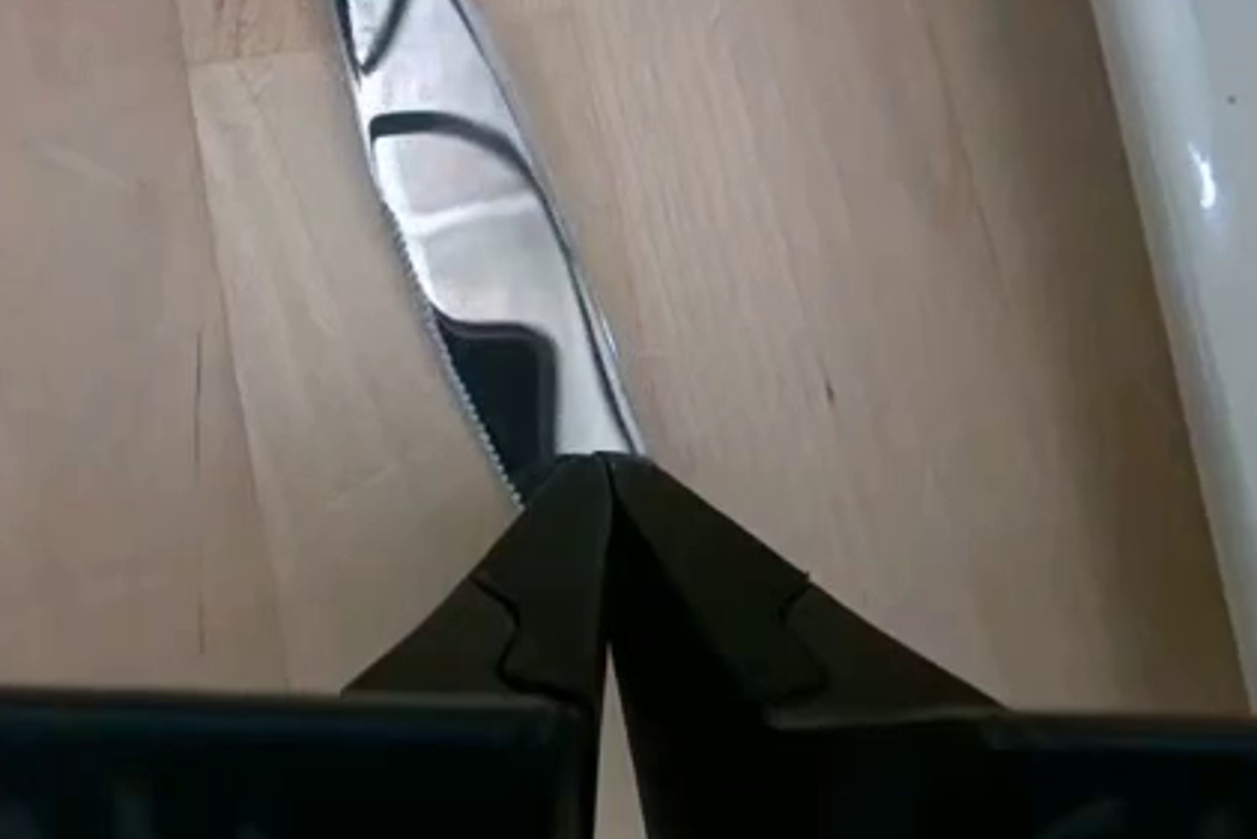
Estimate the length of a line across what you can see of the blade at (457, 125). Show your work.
Physical size ~ 1.5 cm
Edges: (368, 162), (509, 105)
Apparent size = sqrt((509 - 368)**2 + (162 - 105)**2) = 152 px
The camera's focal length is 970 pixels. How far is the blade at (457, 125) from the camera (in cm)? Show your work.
Distance from the camera = focal length * physical size / apparent size = 970 * 1.5 / 152 = 9.6 cm
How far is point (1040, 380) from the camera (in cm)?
10.1
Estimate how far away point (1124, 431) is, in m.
0.101
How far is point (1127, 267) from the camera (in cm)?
10.3
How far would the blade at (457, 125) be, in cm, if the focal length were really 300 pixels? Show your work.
Distance from the camera = focal length * physical size / apparent size = 300 * 1.5 / 152 = 3.0 cm
